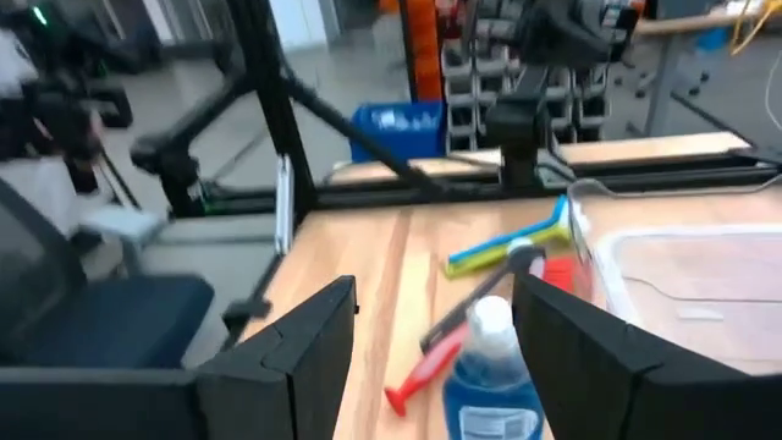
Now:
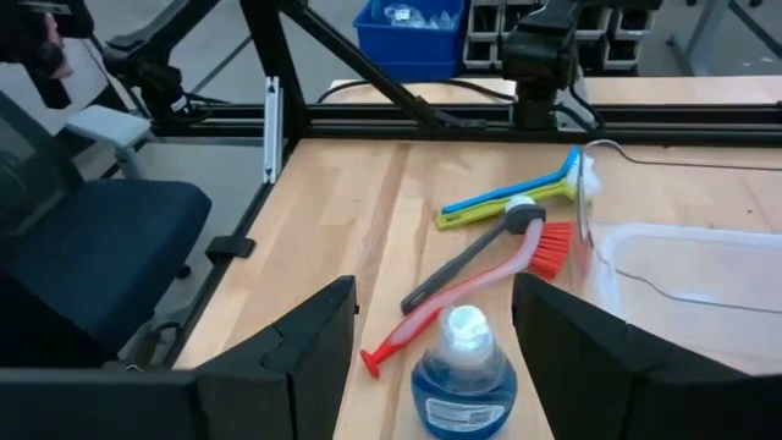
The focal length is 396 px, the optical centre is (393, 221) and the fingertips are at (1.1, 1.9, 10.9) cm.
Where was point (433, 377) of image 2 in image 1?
[465, 377]
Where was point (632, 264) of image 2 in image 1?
[631, 266]
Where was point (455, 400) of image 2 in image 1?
[488, 403]
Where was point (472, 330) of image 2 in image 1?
[498, 316]
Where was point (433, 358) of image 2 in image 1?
[464, 356]
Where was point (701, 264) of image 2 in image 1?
[690, 260]
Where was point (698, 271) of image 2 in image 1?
[690, 268]
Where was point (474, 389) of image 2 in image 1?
[506, 382]
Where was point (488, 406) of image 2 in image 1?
[520, 410]
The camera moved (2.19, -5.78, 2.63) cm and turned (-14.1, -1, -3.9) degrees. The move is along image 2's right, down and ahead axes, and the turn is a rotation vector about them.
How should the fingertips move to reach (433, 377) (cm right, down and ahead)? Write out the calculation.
Same point in image 1: (465, 377)
Lens distortion: small
With the camera's turn undone = (465, 377) rotated by (14.1, 1, 3.9) degrees = (460, 277)
Shift in y = 277 - 377 = -100 px
Pixels from centre = 277 - 221 = 56 px
Depth = (focal length × move down - pixels from centre × move ahead) / shift = (396 × (-5.78) - 56 × 2.63) / (-100) = (-2288.88 - 147.28) / (-100) = -2436.16 / (-100) = 24.4 cm
Right of the camera = (x - centre x) × depth / focal length = (433 - 393) × 24.4 / 396 = 2.5 cm
Down from the camera = (y - centre y) × depth / focal length = (377 - 221) × 24.4 / 396 = 9.6 cm
Offset = (right, down, depth) - fingertips = (2.5, 9.6, 24.4) - (1.1, 1.9, 10.9) = (1.4, 7.7, 13.5) cm
Between the fingers? no
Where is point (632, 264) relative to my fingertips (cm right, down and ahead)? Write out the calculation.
Same point in image 1: (631, 266)
Lens distortion: small
With the camera's turn undone = (631, 266) rotated by (14.1, 1, 3.9) degrees = (640, 185)
Shift in y = 185 - 264 = -79 px
Pixels from centre = 185 - 221 = -36 px
Depth = (focal length × move down - pixels from centre × move ahead) / shift = (396 × (-5.78) - (-36) × 2.63) / (-79) = (-2288.88 - (-94.68)) / (-79) = -2194.2 / (-79) = 27.8 cm
Right of the camera ≈ 17.0 cm
Down from the camera ≈ 3.0 cm
Offset = (right, down, depth) - fingertips = (17.0, 3.0, 27.8) - (1.1, 1.9, 10.9) = (15.9, 1.1, 16.9) cm
Between the fingers? no
